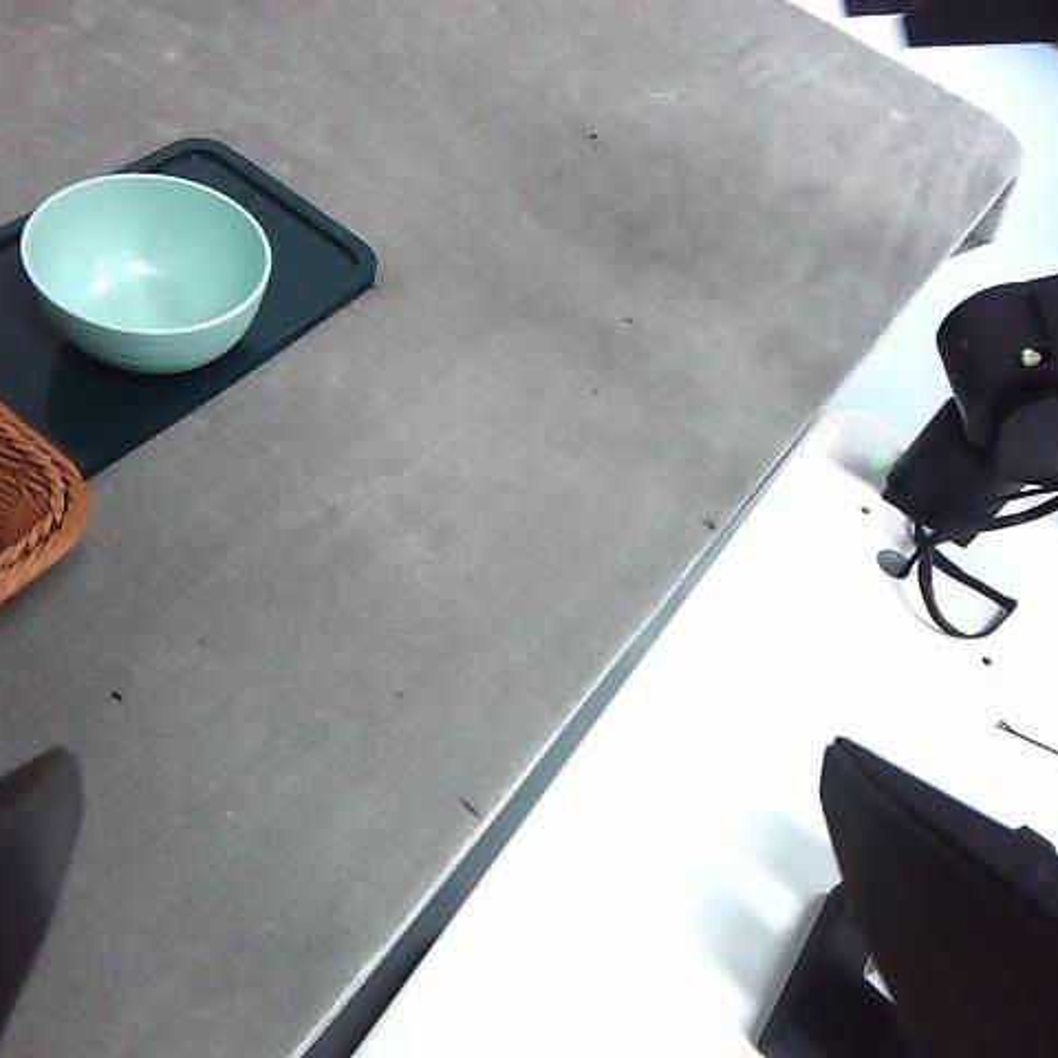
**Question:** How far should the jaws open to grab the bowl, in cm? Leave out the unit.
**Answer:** 12

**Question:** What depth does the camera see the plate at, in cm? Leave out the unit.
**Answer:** 62

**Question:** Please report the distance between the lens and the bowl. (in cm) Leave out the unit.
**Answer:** 56

